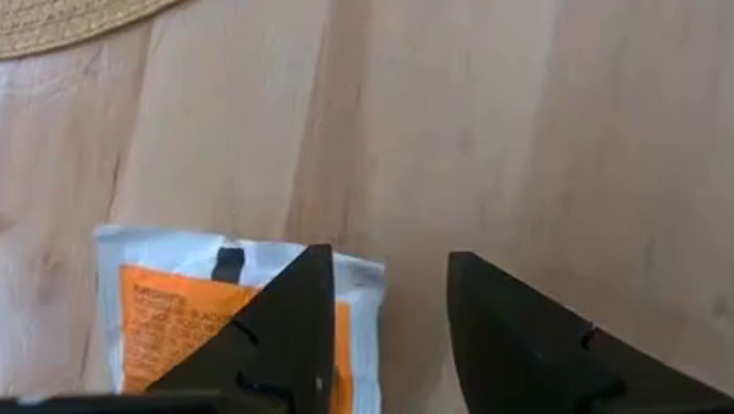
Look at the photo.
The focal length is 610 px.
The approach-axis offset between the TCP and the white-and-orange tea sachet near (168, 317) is 1.8 cm.
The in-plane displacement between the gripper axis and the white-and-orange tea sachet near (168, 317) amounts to 4.9 cm to the left and 2.2 cm down.
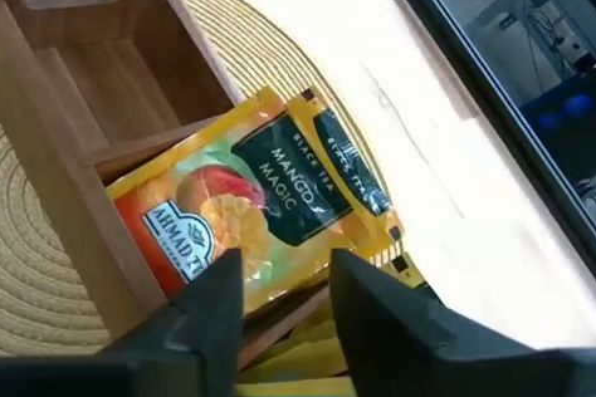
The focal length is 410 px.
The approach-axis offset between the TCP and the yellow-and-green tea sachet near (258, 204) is 3.5 cm.
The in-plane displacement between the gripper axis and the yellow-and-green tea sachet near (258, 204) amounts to 1.0 cm to the left and 0.6 cm up.
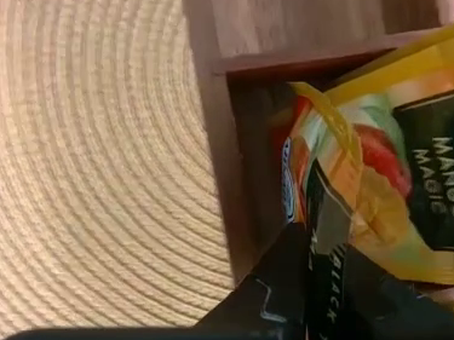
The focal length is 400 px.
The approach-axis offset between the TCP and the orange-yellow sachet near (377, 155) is 1.3 cm.
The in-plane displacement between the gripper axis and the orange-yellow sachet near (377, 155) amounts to 1.8 cm to the right and 2.2 cm up.
